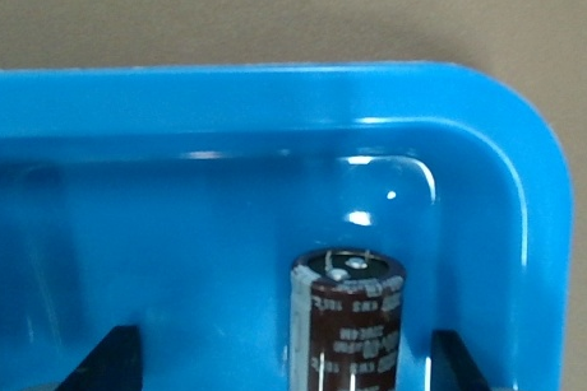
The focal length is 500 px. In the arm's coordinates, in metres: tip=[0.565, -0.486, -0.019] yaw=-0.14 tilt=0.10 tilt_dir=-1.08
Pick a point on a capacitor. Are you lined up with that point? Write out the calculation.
Capacitor: at (349, 352)
Where the gripper would land: (286, 355)
Gap right in the picture: about 0.016 m
Gap up in the picture: about 0.024 m
Picture right, in the arm's axes = (cos(yaw), sin(yaw)) = (cos(-0.14), sin(-0.14)) = (0.990, -0.140)
Picture up, in the arm's axes = (-sin(yaw), cos(yaw)) = (0.140, 0.990)
Move = gap right * picture right + gap up * picture up = 0.016 * (0.990, -0.140) + 0.024 * (0.140, 0.990) = (0.019, 0.022) m
Target = tip + move = (0.565, -0.486) + (0.019, 0.022) = (0.584, -0.464) m
Length of the move = sqrt(0.019^2 + 0.022^2) = 0.029 m
Lined up (within 0.02 m)? 0.029 >= 0.02, so no
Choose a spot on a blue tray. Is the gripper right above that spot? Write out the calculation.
Blue tray: at (518, 189)
Where the gripper would land: (286, 355)
Gap right in the picture: about 0.055 m
Gap up in the picture: about 0.064 m
Picture right, in the arm's axes = (cos(yaw), sin(yaw)) = (cos(-0.14), sin(-0.14)) = (0.990, -0.140)
Picture up, in the arm's axes = (-sin(yaw), cos(yaw)) = (0.140, 0.990)
Move = gap right * picture right + gap up * picture up = 0.055 * (0.990, -0.140) + 0.064 * (0.140, 0.990) = (0.063, 0.056) m
Target = tip + move = (0.565, -0.486) + (0.063, 0.056) = (0.628, -0.430) m
Length of the move = sqrt(0.063^2 + 0.056^2) = 0.084 m
Lined up (within 0.02 m)? 0.084 >= 0.02, so no
